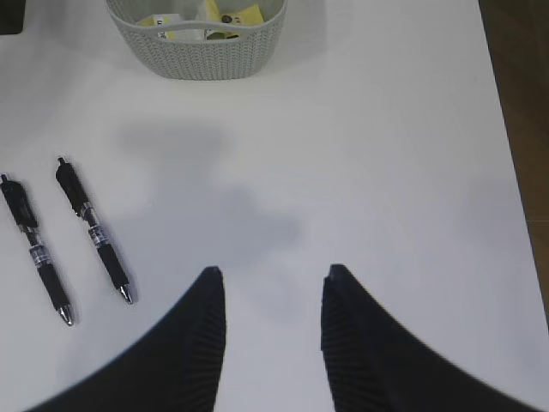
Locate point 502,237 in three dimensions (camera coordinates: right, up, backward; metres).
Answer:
(0.207, -0.044, -0.389)

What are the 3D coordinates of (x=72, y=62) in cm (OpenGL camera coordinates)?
(-20.2, 12.6, -42.0)

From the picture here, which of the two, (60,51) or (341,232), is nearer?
(341,232)

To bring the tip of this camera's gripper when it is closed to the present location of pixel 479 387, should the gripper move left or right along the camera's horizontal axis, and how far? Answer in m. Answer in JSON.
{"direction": "right", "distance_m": 0.033}

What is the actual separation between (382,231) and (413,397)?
1.087ft

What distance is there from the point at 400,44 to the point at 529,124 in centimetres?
100.5

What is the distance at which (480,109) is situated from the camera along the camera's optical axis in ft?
1.41

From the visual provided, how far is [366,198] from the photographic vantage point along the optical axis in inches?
15.46

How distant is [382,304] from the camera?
36.3 cm

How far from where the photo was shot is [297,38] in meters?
0.45

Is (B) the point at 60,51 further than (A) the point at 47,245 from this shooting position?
Yes

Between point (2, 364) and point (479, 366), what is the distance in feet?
1.26

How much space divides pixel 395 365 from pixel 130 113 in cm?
38.5

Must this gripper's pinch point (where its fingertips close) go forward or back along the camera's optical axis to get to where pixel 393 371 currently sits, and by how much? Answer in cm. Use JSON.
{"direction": "back", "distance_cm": 5.1}

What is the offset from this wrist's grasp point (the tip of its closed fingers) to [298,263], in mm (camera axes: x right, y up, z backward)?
(21, -40, -249)

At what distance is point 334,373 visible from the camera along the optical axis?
10.5 centimetres

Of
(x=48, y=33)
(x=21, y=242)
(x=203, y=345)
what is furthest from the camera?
(x=48, y=33)

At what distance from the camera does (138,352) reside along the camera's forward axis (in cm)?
7.5

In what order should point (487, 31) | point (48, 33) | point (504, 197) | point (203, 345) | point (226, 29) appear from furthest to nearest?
point (487, 31) → point (48, 33) → point (504, 197) → point (226, 29) → point (203, 345)

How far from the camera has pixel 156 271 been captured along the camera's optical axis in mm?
360

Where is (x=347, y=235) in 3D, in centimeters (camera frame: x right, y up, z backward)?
(6.5, -4.1, -38.1)

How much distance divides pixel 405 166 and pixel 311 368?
203 mm

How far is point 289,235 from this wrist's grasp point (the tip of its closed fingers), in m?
0.26

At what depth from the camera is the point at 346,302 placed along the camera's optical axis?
9.4cm

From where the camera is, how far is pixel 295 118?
41.5 cm

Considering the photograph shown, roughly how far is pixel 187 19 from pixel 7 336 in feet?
1.10

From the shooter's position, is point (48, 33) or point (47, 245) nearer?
point (47, 245)
